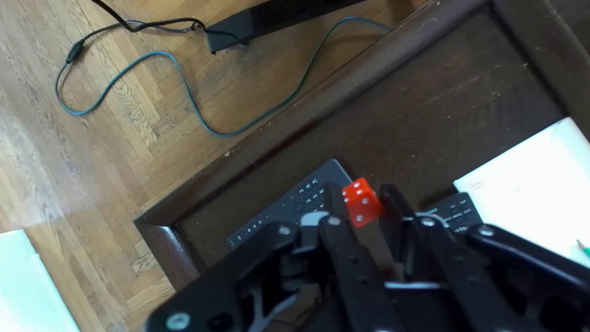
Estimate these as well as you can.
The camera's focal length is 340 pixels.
Roughly how far is the white booklet located at <537, 185> from the black remote located at <285, 206> in the actual scene? Report lengths in inches. Roughly is fine. Answer in a sentence. Answer: The direct distance between the white booklet located at <537, 185> and the black remote located at <285, 206> works out to 10 inches.
How far does the camera sit from the black remote located at <285, 206>? Report lengths in inches. Roughly is fine. Answer in a sentence. Answer: The distance between the lens and the black remote located at <285, 206> is 16 inches.
Calculate the distance from the surface at <504, 28> to the dark desk located at <440, 108>. Report lengths in inches. Roughly is fine. Answer in a sentence. Answer: Taking depth into account, the surface at <504, 28> and the dark desk located at <440, 108> are 4 inches apart.
